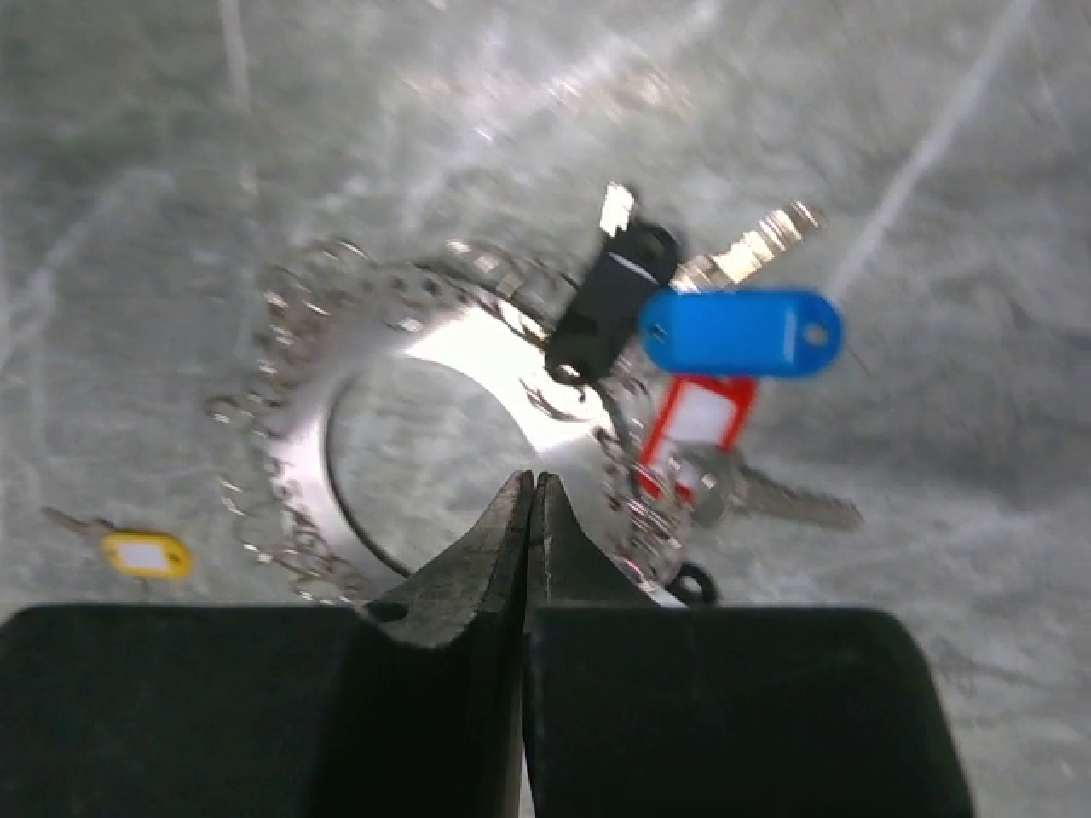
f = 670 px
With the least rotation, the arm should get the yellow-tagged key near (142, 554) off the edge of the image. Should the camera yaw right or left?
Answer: right
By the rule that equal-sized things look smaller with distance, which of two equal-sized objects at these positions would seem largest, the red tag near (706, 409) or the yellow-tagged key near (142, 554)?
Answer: the red tag
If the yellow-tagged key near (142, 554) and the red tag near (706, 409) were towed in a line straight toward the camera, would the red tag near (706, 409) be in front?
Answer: yes
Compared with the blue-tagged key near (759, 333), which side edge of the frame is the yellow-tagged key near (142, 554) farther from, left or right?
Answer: right
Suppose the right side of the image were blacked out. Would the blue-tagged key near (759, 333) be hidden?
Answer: yes
